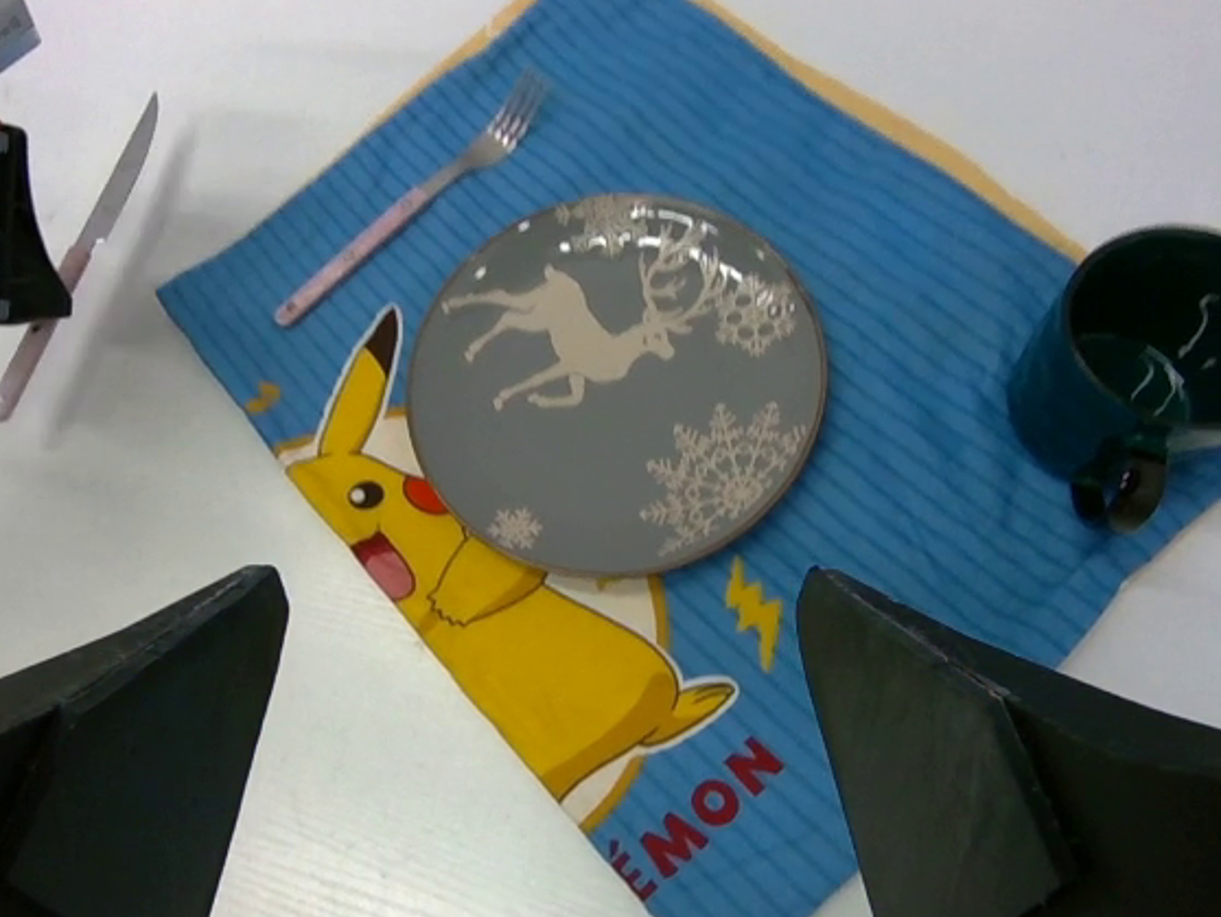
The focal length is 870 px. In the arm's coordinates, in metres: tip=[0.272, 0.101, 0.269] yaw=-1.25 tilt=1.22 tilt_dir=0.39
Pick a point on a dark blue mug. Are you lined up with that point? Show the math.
Dark blue mug: pixel (1128, 375)
Where the gripper would land, going straight down: (651, 707)
Gap right in the image ≈ 0.229 m
Gap up in the image ≈ 0.145 m
Image right, in the arm's axes = (cos(yaw), sin(yaw)) = (cos(-1.25), sin(-1.25)) = (0.315, -0.949)
Image up, in the arm's axes = (-sin(yaw), cos(yaw)) = (0.949, 0.315)
Move = gap right * image right + gap up * image up = 0.229 * (0.315, -0.949) + 0.145 * (0.949, 0.315) = (0.210, -0.172) m
Goal = tip + move = (0.272, 0.101) + (0.210, -0.172) = (0.482, -0.071) m
Length of the move = sqrt(0.210^2 + (-0.172)^2) = 0.271 m
Lined up (within 0.02 m)? 0.271 >= 0.02, so no
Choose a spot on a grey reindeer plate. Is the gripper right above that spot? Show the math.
Grey reindeer plate: pixel (618, 386)
Where the gripper would land, going straight down: (651, 707)
Gap right in the image ≈ -0.010 m
Gap up in the image ≈ 0.160 m
Image right, in the arm's axes = (cos(yaw), sin(yaw)) = (cos(-1.25), sin(-1.25)) = (0.315, -0.949)
Image up, in the arm's axes = (-sin(yaw), cos(yaw)) = (0.949, 0.315)
Move = gap right * image right + gap up * image up = -0.010 * (0.315, -0.949) + 0.160 * (0.949, 0.315) = (0.149, 0.060) m
Goal = tip + move = (0.272, 0.101) + (0.149, 0.060) = (0.421, 0.161) m
Length of the move = sqrt(0.149^2 + 0.060^2) = 0.161 m
Lined up (within 0.02 m)? 0.161 >= 0.02, so no
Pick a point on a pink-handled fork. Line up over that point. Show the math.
Pink-handled fork: pixel (510, 123)
Where the gripper would land, going straight down: (651, 707)
Gap right in the image ≈ -0.069 m
Gap up in the image ≈ 0.344 m
Image right, in the arm's axes = (cos(yaw), sin(yaw)) = (cos(-1.25), sin(-1.25)) = (0.315, -0.949)
Image up, in the arm's axes = (-sin(yaw), cos(yaw)) = (0.949, 0.315)
Move = gap right * image right + gap up * image up = -0.069 * (0.315, -0.949) + 0.344 * (0.949, 0.315) = (0.305, 0.174) m
Goal = tip + move = (0.272, 0.101) + (0.305, 0.174) = (0.577, 0.275) m
Length of the move = sqrt(0.305^2 + 0.174^2) = 0.351 m
Lined up before moving (within 0.02 m)? 0.351 >= 0.02, so no
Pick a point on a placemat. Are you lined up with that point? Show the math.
Placemat: pixel (928, 272)
Where the gripper would land, going straight down: (651, 707)
Gap right in the image ≈ 0.151 m
Gap up in the image ≈ 0.211 m
Image right, in the arm's axes = (cos(yaw), sin(yaw)) = (cos(-1.25), sin(-1.25)) = (0.315, -0.949)
Image up, in the arm's axes = (-sin(yaw), cos(yaw)) = (0.949, 0.315)
Move = gap right * image right + gap up * image up = 0.151 * (0.315, -0.949) + 0.211 * (0.949, 0.315) = (0.248, -0.077) m
Goal = tip + move = (0.272, 0.101) + (0.248, -0.077) = (0.520, 0.024) m
Length of the move = sqrt(0.248^2 + (-0.077)^2) = 0.260 m
Lined up (within 0.02 m)? 0.260 >= 0.02, so no
